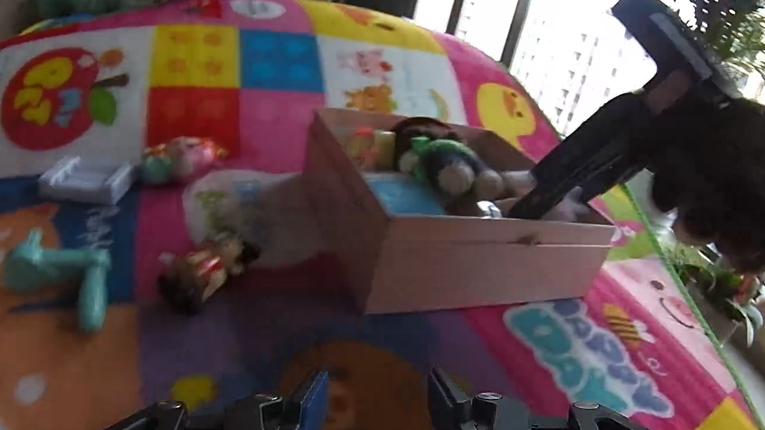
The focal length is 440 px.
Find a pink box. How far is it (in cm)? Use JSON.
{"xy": [408, 263], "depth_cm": 24.9}
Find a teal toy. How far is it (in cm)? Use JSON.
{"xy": [32, 268], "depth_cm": 19.7}
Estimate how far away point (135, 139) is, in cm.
36.7
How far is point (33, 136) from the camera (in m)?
0.317
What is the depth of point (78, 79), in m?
0.347
